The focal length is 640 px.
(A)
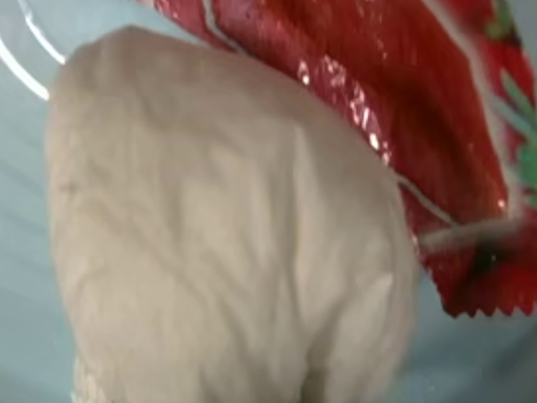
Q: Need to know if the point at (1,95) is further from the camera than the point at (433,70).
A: Yes.
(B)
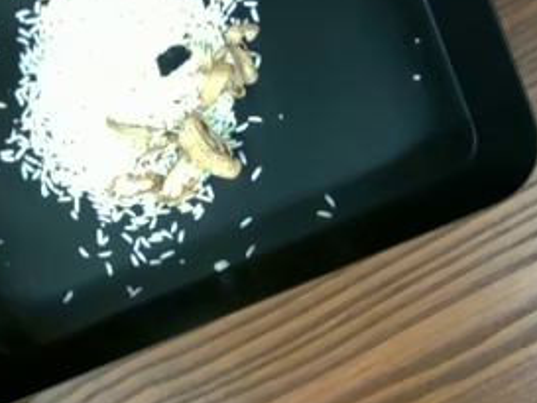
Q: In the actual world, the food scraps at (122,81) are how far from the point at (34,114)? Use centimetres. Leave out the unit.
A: 4.4
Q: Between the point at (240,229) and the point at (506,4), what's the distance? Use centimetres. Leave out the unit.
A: 15.4
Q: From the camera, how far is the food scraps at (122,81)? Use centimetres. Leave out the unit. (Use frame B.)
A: 27.6
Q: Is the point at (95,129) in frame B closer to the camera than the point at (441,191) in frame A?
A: No.
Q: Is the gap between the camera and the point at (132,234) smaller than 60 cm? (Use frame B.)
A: Yes.
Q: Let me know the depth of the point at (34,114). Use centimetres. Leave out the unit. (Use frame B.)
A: 28.1
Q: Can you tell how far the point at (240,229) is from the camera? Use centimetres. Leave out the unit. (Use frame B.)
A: 29.4
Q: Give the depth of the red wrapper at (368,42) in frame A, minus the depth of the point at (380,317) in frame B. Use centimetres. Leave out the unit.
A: -23.2
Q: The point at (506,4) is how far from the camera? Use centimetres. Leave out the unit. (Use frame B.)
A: 28.7
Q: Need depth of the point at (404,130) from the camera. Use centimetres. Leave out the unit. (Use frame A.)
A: 7.7
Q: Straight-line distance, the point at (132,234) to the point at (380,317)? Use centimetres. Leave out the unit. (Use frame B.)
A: 12.3
